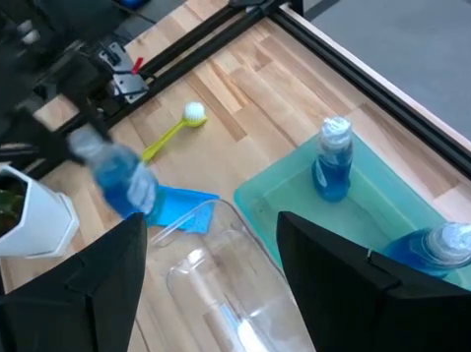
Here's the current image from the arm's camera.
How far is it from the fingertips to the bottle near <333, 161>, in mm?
306 mm

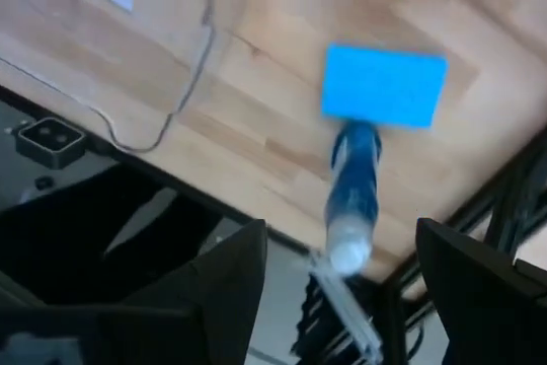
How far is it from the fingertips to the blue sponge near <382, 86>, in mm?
221 mm

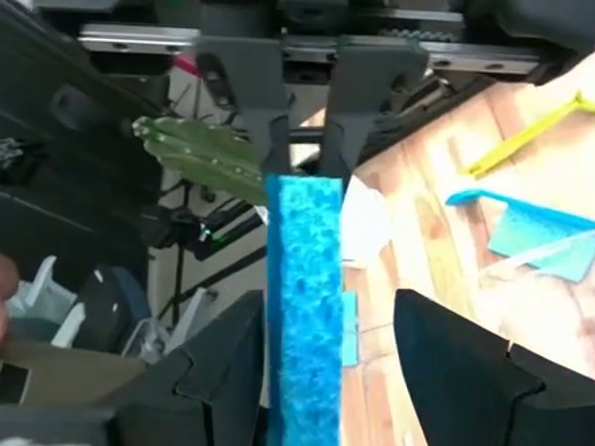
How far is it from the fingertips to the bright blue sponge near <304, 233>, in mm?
29 mm

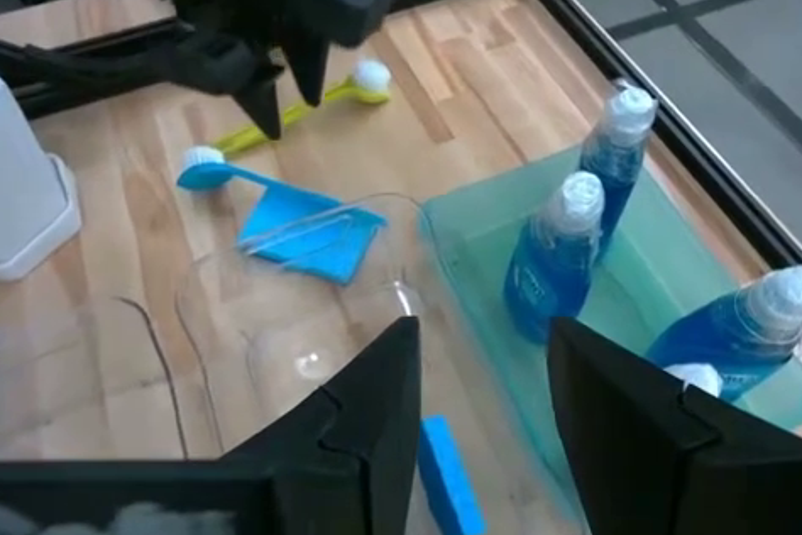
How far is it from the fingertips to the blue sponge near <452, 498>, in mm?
205 mm

